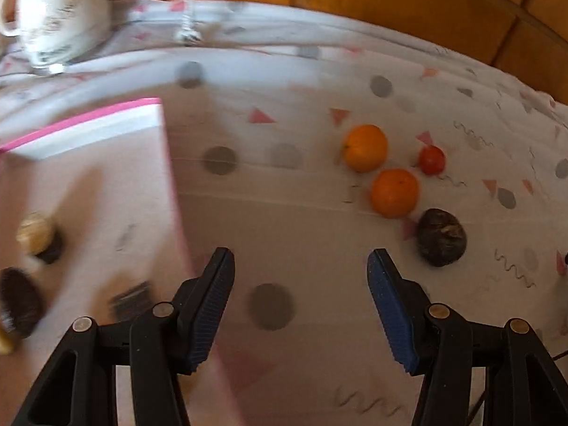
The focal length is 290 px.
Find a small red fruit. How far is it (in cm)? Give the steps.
Position in the image: (431, 160)
Edge pixels: (429, 176), (434, 145)
Size in the image = sqrt((434 - 429)^2 + (176 - 145)^2) = 31 px
Real size: about 3.0 cm
Distance = focal length * real size / size in the image = 290 * 3.0 / 31 = 28.1 cm
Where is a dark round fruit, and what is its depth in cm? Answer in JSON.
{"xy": [442, 236], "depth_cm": 19.8}
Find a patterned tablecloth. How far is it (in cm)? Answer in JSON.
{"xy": [302, 198], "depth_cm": 22.2}
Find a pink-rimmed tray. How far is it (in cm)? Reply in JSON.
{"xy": [81, 123], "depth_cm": 19.8}
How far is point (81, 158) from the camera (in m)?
0.202
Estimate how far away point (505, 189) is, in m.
0.277
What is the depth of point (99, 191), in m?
0.188
